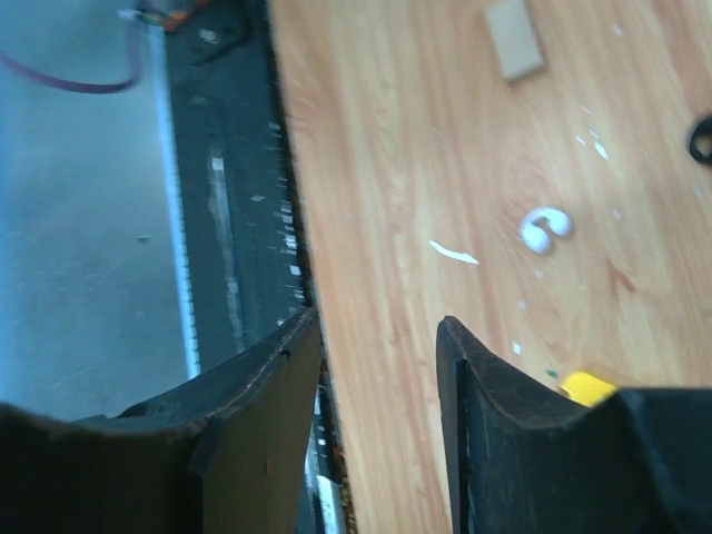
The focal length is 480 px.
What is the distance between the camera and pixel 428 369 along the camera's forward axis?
312 mm

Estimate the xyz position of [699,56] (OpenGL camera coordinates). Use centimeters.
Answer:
(18.5, 11.4, -23.9)

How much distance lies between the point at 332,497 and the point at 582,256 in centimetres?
24.3

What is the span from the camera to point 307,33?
38.1cm

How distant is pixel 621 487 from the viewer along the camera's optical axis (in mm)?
36

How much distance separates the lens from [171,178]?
0.451 meters

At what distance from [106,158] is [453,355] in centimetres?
50.2

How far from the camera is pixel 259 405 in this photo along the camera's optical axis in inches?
3.58

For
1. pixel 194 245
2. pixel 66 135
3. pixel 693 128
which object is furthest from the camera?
pixel 66 135

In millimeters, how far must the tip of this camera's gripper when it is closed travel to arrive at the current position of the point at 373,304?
187

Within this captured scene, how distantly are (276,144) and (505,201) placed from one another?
0.643ft

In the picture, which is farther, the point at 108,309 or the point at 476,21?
the point at 108,309

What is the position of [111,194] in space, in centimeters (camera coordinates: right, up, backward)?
(-24.4, 7.3, -49.8)

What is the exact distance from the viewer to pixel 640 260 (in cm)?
24.9

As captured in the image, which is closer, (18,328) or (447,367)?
(447,367)

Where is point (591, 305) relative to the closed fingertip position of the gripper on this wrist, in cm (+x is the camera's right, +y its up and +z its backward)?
(12.8, -0.5, -11.2)

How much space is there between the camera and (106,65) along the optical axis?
1.704 ft

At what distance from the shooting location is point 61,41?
0.567 metres

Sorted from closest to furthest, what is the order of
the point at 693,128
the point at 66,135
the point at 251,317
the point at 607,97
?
the point at 693,128 < the point at 607,97 < the point at 251,317 < the point at 66,135

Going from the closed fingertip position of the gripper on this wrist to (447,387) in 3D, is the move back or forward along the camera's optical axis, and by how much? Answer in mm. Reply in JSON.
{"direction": "back", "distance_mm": 28}

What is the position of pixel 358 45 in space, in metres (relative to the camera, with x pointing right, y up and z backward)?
(0.003, 0.166, -0.355)

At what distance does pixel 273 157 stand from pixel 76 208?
0.880 feet

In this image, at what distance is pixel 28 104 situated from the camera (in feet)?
1.958

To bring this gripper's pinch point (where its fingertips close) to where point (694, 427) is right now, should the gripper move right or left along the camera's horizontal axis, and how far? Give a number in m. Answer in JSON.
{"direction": "right", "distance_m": 0.016}

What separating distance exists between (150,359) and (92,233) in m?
0.156

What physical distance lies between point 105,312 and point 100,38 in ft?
0.957
